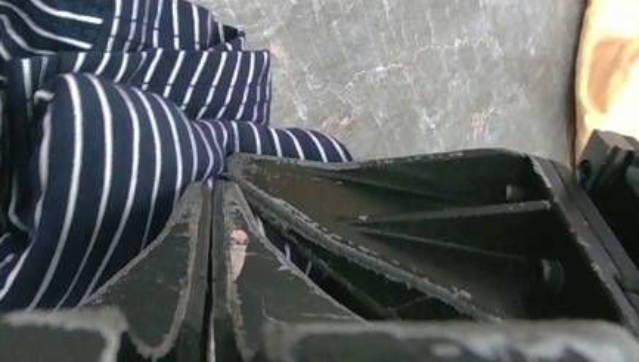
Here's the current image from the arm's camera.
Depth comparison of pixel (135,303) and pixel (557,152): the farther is pixel (557,152).
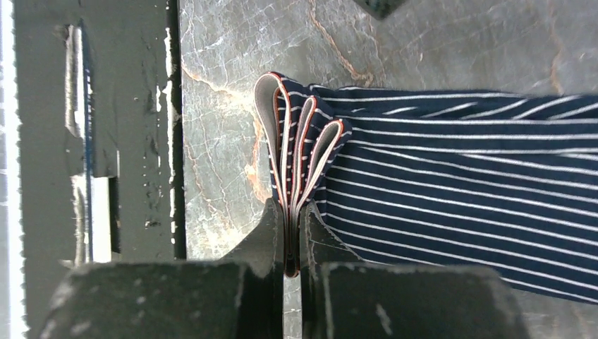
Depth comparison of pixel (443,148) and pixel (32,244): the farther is pixel (32,244).
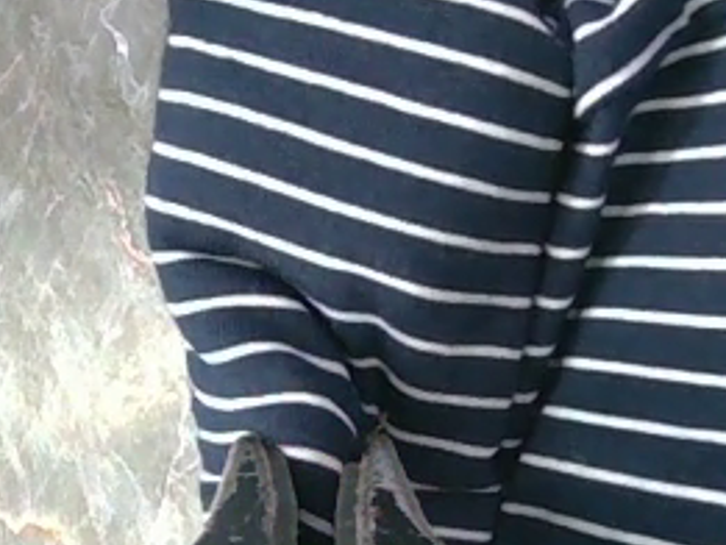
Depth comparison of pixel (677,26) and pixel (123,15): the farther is pixel (123,15).
